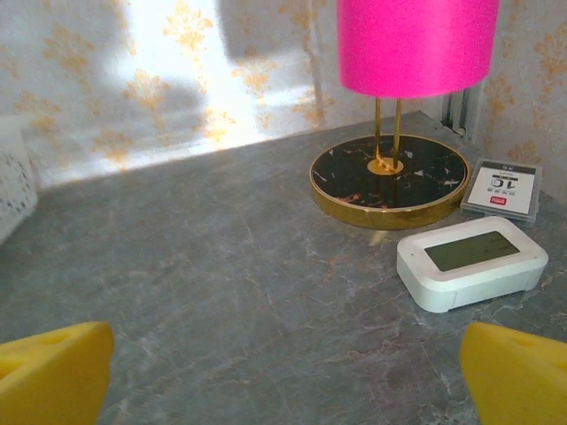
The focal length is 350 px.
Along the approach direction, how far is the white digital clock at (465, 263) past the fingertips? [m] About 0.121 meters along the axis.
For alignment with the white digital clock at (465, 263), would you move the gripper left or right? Hmm, right.
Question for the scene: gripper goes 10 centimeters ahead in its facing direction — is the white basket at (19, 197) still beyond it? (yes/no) yes
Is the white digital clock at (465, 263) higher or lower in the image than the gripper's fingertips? The white digital clock at (465, 263) is higher in the image.
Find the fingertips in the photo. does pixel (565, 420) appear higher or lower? Pixel (565, 420) is lower in the photo.
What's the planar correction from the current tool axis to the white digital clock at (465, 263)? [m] It's 0.118 meters right and 0.059 meters down.
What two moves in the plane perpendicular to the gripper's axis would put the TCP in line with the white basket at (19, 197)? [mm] It's 307 millimeters left and 86 millimeters down in the gripper's frame.
